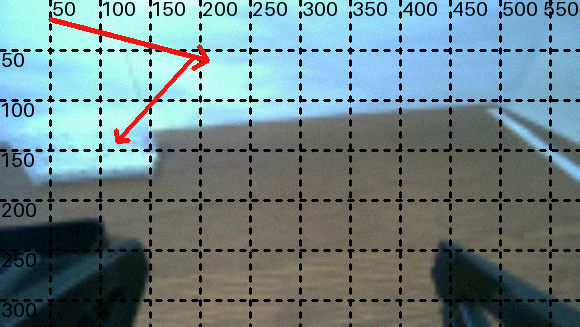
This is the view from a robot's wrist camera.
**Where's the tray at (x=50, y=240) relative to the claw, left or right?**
Left.

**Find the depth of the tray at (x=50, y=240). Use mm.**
314 mm.

